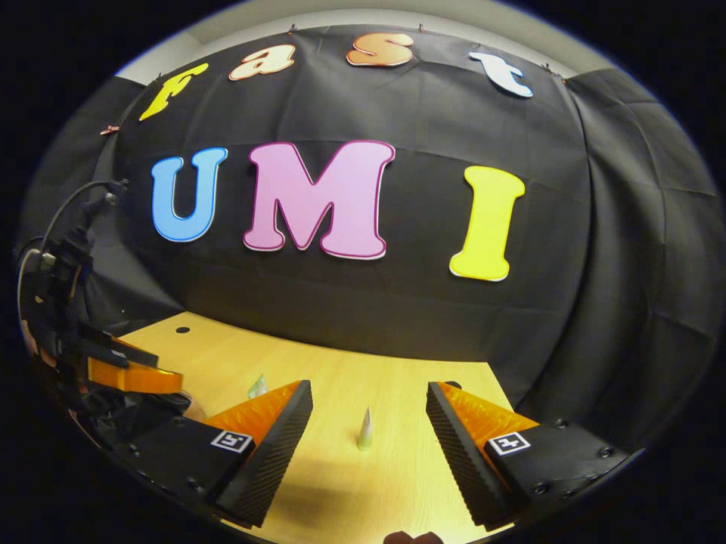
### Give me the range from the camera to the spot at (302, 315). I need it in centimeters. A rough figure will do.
64

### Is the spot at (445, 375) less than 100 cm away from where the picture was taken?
Yes.

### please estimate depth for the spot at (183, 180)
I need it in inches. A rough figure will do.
20

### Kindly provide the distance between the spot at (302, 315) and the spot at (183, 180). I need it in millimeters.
589

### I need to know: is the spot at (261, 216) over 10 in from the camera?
Yes.

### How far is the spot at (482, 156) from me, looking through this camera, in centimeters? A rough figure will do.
45

